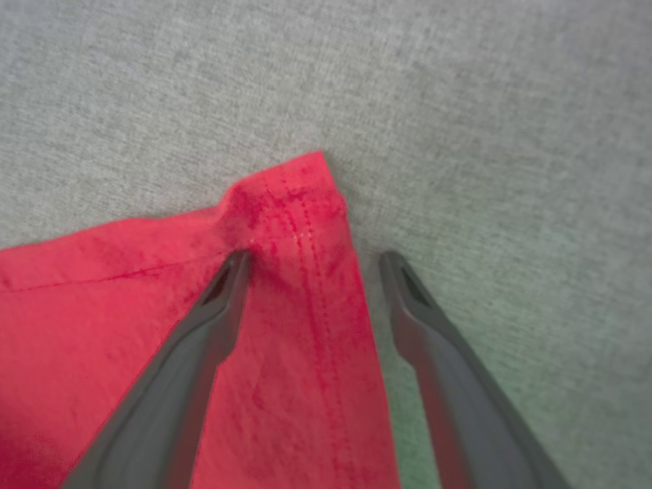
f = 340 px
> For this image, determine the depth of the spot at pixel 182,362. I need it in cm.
~6.7cm
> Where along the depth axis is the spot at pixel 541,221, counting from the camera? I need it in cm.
~9.2cm
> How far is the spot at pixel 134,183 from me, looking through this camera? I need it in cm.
~9.7cm
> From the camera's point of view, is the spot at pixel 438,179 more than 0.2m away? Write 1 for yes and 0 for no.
0
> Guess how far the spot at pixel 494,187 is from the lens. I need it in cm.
~9.2cm
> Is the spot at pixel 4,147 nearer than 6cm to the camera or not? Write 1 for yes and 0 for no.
0
